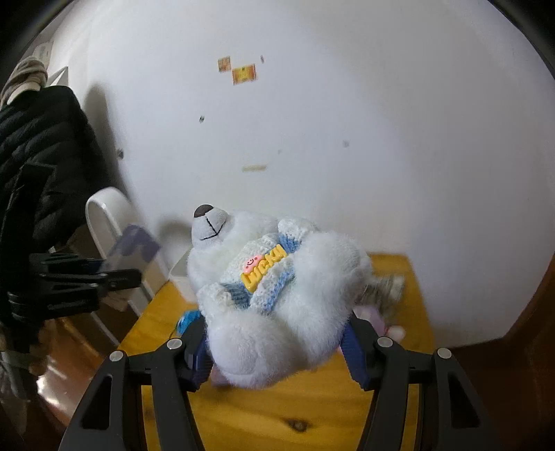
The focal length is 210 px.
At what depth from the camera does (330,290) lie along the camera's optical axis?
8.1cm

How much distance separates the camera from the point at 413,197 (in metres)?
0.457

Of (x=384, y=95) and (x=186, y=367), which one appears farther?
(x=384, y=95)

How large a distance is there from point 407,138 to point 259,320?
514 mm

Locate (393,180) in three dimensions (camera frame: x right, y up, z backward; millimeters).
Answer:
(278, 145, -451)

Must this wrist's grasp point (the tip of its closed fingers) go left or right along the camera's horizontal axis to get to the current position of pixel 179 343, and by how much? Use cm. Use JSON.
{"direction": "left", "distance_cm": 4.1}

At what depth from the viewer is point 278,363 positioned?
7.1cm

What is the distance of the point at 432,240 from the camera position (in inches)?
19.57

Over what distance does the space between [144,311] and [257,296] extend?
54.0 cm

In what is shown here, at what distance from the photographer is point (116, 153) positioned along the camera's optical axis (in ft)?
1.868

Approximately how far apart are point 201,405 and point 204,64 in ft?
2.440

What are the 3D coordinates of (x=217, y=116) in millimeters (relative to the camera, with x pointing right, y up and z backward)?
(-154, 311, -459)

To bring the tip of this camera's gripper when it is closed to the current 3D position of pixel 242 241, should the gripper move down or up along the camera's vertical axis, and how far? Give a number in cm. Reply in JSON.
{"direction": "up", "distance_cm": 3.6}

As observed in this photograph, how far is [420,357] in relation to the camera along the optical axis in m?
0.061

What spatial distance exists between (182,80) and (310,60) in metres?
0.337

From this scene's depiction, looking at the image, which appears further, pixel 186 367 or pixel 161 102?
pixel 161 102

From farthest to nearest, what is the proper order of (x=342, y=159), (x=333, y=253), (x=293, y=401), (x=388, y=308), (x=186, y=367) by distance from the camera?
1. (x=342, y=159)
2. (x=388, y=308)
3. (x=293, y=401)
4. (x=333, y=253)
5. (x=186, y=367)

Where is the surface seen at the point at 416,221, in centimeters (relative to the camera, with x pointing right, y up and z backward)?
(36.6, 5.1, -48.5)

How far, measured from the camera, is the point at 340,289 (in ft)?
0.268

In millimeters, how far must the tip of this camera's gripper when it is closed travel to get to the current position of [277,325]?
50

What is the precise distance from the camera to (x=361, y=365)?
65 mm

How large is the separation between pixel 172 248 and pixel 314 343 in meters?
0.760

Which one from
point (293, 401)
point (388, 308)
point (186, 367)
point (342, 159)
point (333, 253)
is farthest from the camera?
point (342, 159)

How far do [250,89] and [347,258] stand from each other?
499mm

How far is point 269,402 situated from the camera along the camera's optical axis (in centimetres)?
26.4

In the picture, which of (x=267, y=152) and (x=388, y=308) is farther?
(x=267, y=152)

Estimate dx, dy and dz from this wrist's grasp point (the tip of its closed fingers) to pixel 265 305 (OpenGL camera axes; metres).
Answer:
(-0.006, 0.010, 0.046)
